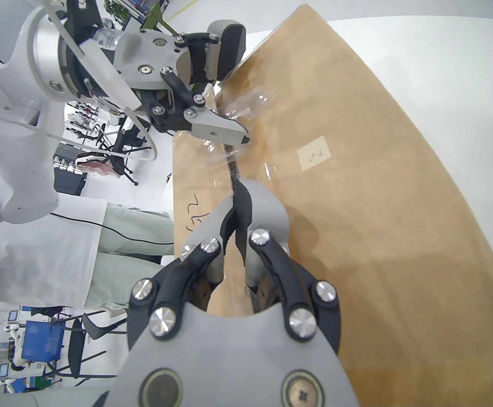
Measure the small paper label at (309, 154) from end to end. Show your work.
Physical span ≈ 2.0 cm
Edges: (299, 160), (327, 146)
Span in pixels = sqrt((327 - 299)^2 + (160 - 146)^2) = 31 px
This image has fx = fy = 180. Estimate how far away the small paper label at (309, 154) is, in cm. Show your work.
Distance from the camera = focal length * physical span / span in pixels = 180 * 2.0 / 31 = 11.6 cm
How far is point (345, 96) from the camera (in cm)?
11.8
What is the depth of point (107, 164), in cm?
249.8
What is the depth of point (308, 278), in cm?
7.5
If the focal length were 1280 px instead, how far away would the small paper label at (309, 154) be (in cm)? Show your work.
Distance from the camera = focal length * physical span / span in pixels = 1280 * 2.0 / 31 = 82.6 cm
